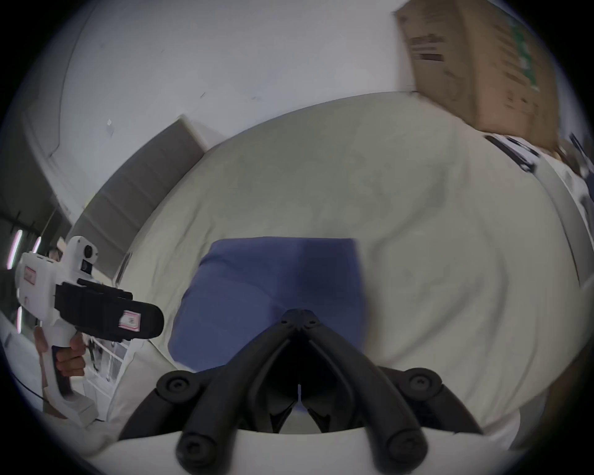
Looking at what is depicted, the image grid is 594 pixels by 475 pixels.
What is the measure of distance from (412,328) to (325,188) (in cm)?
24.5

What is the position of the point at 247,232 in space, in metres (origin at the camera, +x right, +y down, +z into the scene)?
(-0.086, -0.010, 0.300)

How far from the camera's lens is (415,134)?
0.309m

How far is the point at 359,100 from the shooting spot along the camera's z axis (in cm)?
61.6

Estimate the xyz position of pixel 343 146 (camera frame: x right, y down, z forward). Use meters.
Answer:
(0.109, -0.214, 0.369)

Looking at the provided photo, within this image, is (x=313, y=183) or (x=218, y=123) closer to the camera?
(x=313, y=183)

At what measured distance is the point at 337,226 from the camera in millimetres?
236

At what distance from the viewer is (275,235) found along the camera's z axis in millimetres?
270

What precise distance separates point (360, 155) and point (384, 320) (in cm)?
31.1

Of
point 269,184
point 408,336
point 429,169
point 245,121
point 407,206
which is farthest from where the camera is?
point 245,121

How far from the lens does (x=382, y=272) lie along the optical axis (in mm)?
176

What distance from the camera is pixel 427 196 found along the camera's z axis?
20.5 cm

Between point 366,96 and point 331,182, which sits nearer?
point 331,182

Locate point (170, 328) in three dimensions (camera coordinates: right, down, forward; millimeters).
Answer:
(-221, 158, 229)

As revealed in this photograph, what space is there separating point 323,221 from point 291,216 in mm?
59

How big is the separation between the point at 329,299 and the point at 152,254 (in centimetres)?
54.5

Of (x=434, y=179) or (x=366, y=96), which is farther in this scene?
(x=366, y=96)

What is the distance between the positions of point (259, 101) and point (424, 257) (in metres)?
1.173

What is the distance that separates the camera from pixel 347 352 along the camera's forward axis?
61 millimetres

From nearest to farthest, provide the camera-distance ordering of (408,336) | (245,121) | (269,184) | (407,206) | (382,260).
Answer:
(408,336) → (382,260) → (407,206) → (269,184) → (245,121)

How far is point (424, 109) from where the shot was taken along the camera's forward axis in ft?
1.286

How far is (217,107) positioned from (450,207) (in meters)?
1.348

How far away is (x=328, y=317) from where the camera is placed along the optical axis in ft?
0.507
